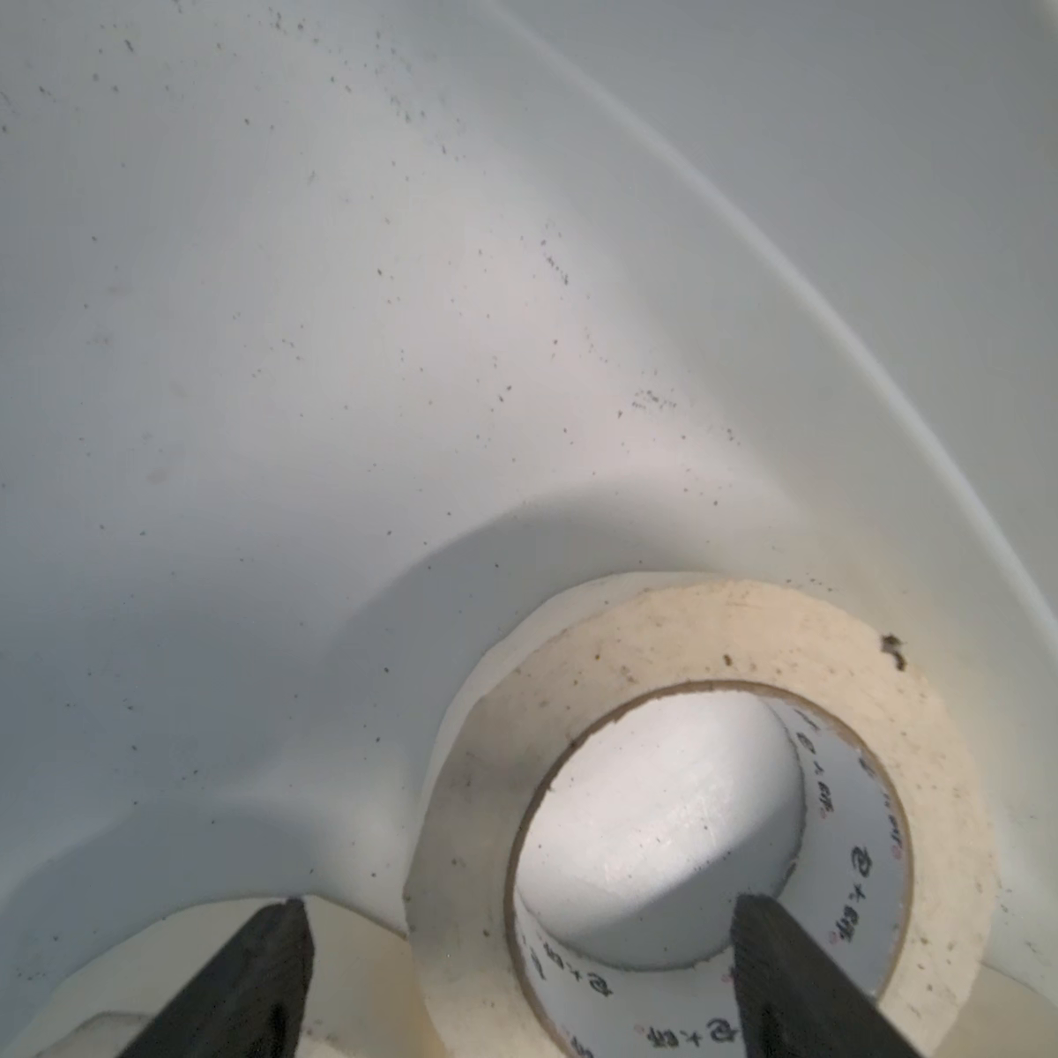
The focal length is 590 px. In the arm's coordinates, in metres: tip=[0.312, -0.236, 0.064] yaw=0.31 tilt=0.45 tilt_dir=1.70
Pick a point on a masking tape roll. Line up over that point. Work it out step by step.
Masking tape roll: pixel (891, 872)
Going straight down, the gripper lands at: (522, 843)
Error right in the image ≈ 0.078 m
Error up in the image ≈ -0.013 m
Image right, in the arm's axes = (cos(yaw), sin(yaw)) = (cos(0.31), sin(0.31)) = (0.952, 0.305)
Image up, in the arm's axes = (-sin(yaw), cos(yaw)) = (-0.305, 0.952)
Move = error right * image right + error up * image up = 0.078 * (0.952, 0.305) + (-0.013) * (-0.305, 0.952) = (0.078, 0.011) m
Goal = tip + move = (0.312, -0.236) + (0.078, 0.011) = (0.390, -0.225) m
Distance to move = sqrt(0.078^2 + 0.011^2) = 0.079 m
Already lined up (within 0.02 m)? 0.079 >= 0.02, so no
